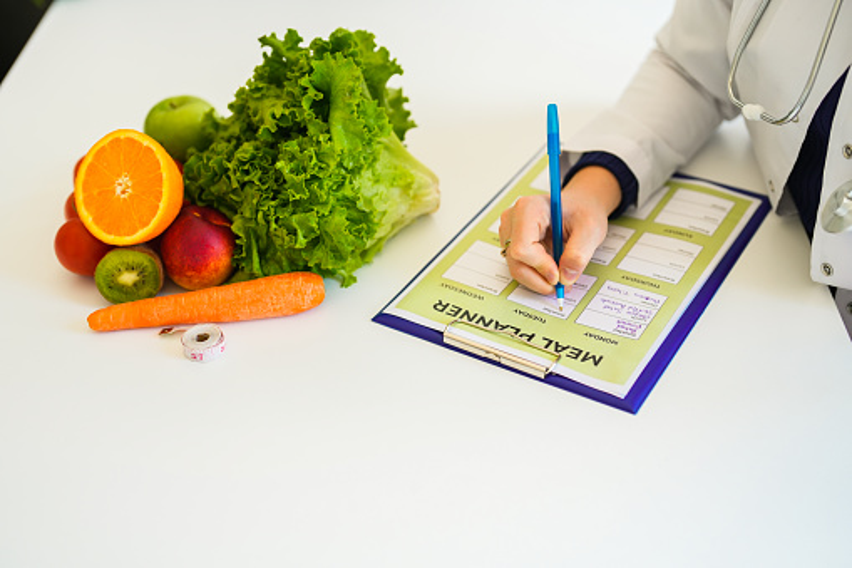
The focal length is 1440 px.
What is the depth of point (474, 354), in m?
1.086
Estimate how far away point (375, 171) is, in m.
1.163
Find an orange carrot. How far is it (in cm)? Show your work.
Pixel: (216, 304)
Edges: (89, 322), (323, 289)
Size in pixels = √((323 - 89)² + (322 - 289)²) = 236 px
True size ≈ 18.7 cm
Depth = focal length · true size / size in pixels = 1440 · 18.7 / 236 = 114.1 cm
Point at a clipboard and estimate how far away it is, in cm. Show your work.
Pixel: (558, 354)
Edges: (374, 320), (759, 227)
Size in pixels = √((759 - 374)² + (320 - 227)²) = 396 px
True size ≈ 30.2 cm
Depth = focal length · true size / size in pixels = 1440 · 30.2 / 396 = 109.8 cm
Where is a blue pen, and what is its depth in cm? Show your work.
Pixel: (556, 195)
Edges: (551, 104), (561, 310)
Size in pixels = √((561 - 551)² + (310 - 104)²) = 206 px
True size ≈ 15.8 cm
Depth = focal length · true size / size in pixels = 1440 · 15.8 / 206 = 110.4 cm
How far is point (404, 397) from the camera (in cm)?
105.3
